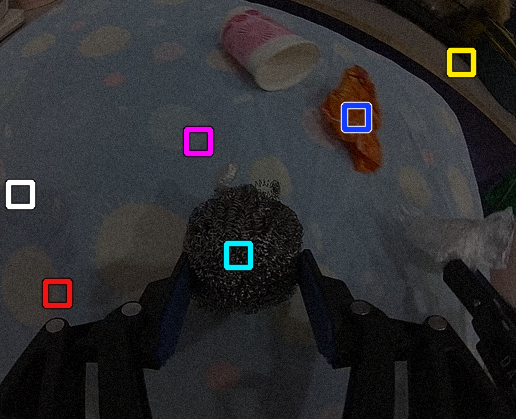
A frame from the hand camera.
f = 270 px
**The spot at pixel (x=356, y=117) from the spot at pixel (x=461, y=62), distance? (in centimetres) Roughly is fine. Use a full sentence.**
The vector from the spot at pixel (x=356, y=117) to the spot at pixel (x=461, y=62) has a length of 51 cm.

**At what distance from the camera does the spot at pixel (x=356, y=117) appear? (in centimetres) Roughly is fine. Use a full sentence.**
In camera coordinates, the spot at pixel (x=356, y=117) has a depth of 21 cm.

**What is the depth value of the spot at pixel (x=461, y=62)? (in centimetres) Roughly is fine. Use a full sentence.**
Looking through the camera, the spot at pixel (x=461, y=62) is about 42 cm away.

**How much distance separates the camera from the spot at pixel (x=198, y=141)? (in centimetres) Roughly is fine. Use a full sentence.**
The spot at pixel (x=198, y=141) lies at roughly 19 cm from the camera.

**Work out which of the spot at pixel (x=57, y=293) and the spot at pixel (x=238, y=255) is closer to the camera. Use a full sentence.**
The nearer to the camera, of the spot at pixel (x=57, y=293) and the spot at pixel (x=238, y=255), is the spot at pixel (x=238, y=255).

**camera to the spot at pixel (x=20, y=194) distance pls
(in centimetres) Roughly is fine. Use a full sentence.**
The scene depth at the spot at pixel (x=20, y=194) is 14 cm.

